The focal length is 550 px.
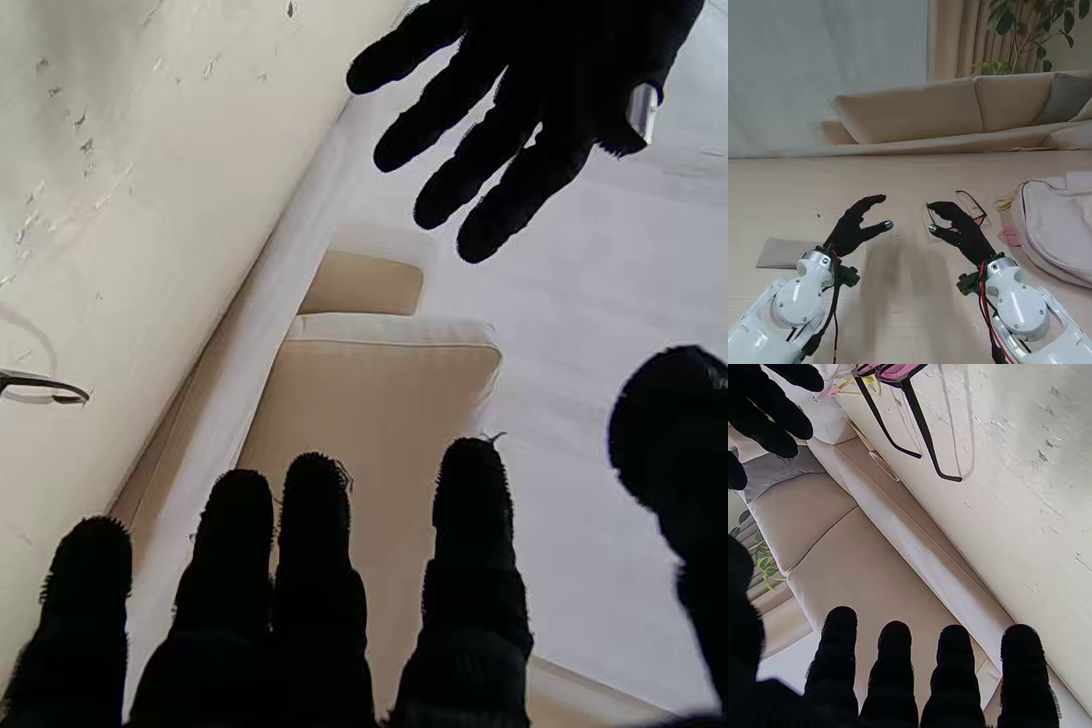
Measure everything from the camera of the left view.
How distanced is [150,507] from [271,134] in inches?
13.18

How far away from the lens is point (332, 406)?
54.9cm

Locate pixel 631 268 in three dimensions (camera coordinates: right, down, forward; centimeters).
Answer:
(29.3, -10.5, 62.3)

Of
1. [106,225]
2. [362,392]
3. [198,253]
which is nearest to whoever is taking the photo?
[106,225]

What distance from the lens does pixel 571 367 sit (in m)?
0.58

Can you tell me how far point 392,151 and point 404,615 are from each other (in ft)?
1.24

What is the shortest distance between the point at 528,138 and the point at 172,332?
0.917 feet

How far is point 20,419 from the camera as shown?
0.834ft

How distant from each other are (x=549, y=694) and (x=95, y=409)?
1.392 feet

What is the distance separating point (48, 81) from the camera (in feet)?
0.62

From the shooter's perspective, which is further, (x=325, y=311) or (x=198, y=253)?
(x=325, y=311)

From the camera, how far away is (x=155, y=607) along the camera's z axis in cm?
45.5

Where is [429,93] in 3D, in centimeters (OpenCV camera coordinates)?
(2.9, -12.1, 24.9)

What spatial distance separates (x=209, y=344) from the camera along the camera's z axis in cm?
51.5

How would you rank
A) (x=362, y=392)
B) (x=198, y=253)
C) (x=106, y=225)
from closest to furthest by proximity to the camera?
(x=106, y=225), (x=198, y=253), (x=362, y=392)

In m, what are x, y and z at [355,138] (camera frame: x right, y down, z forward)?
(-0.013, -0.292, 0.713)

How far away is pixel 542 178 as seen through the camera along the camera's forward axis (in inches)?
8.81

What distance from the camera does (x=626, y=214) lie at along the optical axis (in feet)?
2.15

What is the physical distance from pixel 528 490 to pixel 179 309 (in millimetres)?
355

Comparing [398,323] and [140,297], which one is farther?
[398,323]

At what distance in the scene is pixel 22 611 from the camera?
0.33 meters

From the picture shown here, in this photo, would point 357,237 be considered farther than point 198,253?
Yes

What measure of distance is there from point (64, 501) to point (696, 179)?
2.422 ft
